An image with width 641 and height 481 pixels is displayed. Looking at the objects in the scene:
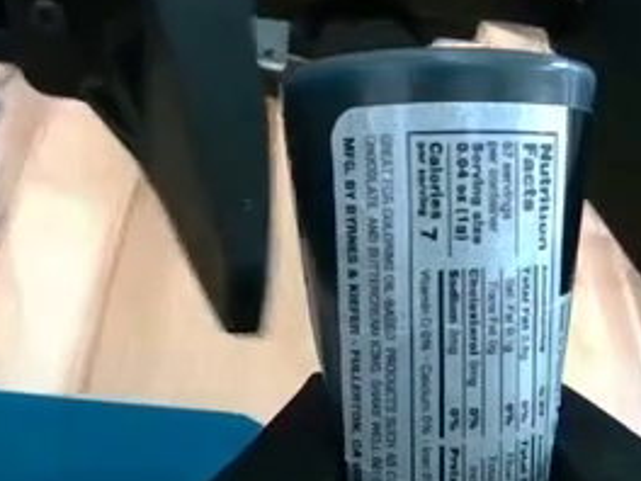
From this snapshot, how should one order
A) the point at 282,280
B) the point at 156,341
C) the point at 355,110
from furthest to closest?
the point at 282,280 > the point at 156,341 > the point at 355,110

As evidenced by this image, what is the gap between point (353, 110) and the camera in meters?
0.07

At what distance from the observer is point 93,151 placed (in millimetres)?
456

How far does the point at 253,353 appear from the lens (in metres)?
0.40

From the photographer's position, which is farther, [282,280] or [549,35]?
[282,280]

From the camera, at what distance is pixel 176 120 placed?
8.0 cm

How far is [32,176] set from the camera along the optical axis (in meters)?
0.43

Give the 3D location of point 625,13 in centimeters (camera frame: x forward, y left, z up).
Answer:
(11.1, -4.4, 3.3)

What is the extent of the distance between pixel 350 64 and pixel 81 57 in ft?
0.21

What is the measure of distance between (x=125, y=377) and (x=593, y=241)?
13.36 inches

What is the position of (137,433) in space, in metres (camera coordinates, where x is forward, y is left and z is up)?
(0.291, 0.067, -0.071)

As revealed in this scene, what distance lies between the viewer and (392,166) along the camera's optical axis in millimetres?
70

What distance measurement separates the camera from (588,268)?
0.52 m

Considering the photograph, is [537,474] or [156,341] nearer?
[537,474]

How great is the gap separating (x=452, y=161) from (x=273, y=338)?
0.34 metres

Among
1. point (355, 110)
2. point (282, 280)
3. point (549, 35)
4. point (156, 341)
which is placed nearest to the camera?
point (355, 110)

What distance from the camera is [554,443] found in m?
0.08

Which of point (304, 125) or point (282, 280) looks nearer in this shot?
point (304, 125)

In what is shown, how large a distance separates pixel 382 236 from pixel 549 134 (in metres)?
0.02

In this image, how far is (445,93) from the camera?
0.07 m

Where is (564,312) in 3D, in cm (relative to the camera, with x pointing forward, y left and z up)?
(7.7, -2.5, -0.7)

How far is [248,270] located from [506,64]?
2.9 centimetres

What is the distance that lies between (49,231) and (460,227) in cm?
37.2
